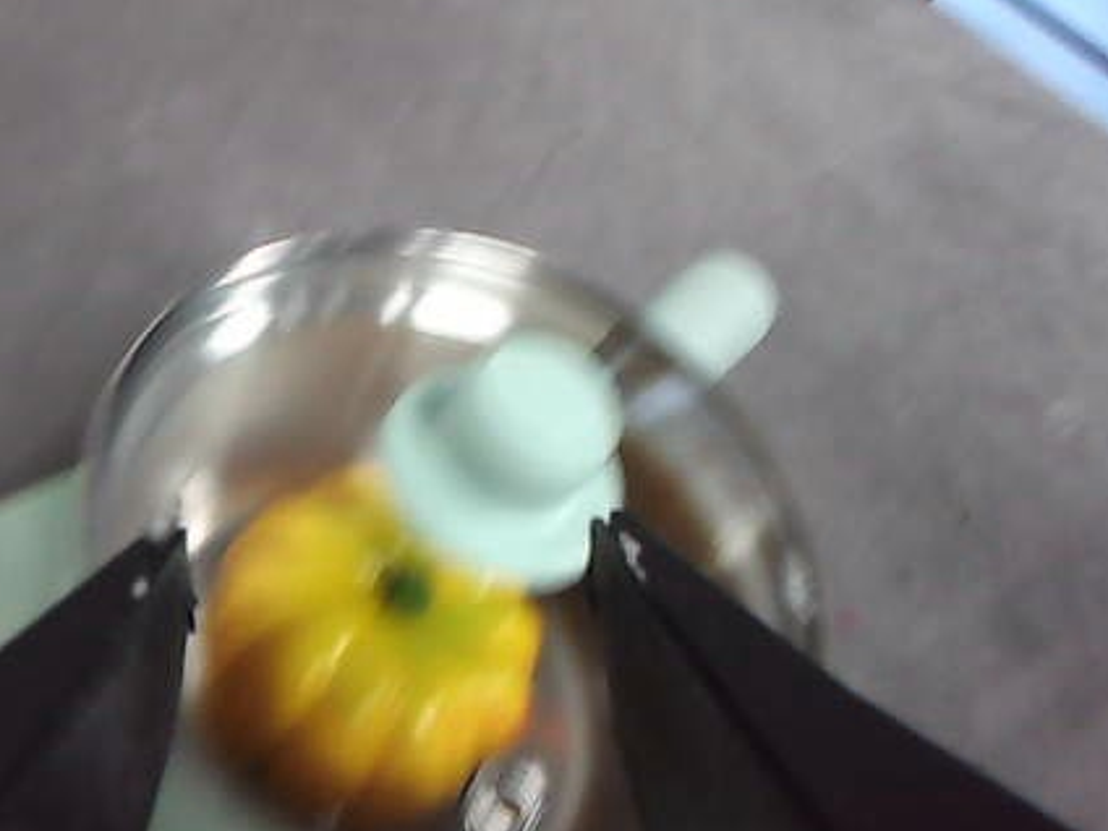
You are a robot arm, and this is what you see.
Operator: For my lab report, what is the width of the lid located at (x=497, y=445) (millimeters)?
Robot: 48 mm
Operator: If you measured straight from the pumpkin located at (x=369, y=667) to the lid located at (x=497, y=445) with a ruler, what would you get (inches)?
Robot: 2.9 in
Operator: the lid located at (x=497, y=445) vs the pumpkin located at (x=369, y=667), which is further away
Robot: the pumpkin
